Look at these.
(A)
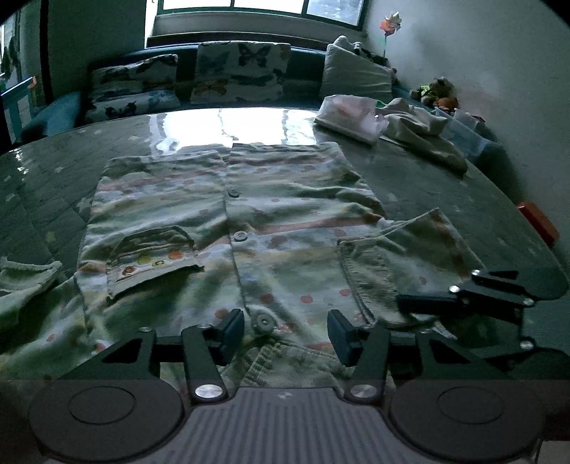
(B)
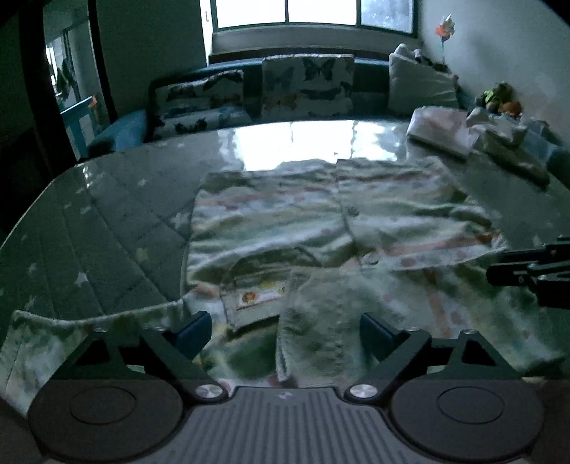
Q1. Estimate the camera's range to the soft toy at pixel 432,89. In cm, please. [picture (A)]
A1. approx. 147.7 centimetres

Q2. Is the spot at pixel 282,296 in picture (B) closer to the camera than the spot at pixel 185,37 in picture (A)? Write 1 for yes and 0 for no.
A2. 1

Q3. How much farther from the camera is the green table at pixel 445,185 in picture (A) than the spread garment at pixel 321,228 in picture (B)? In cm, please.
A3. 14.6 centimetres

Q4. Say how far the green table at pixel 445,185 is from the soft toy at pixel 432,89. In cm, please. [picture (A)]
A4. approx. 173.6 centimetres

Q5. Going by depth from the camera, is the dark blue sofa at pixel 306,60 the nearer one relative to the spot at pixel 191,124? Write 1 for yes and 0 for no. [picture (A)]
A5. 0

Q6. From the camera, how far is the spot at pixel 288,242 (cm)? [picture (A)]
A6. approx. 24.2 centimetres

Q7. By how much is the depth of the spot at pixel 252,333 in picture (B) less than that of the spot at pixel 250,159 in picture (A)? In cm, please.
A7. 16.9 centimetres

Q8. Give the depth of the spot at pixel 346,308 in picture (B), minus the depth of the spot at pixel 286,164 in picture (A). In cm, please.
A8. -17.4 centimetres

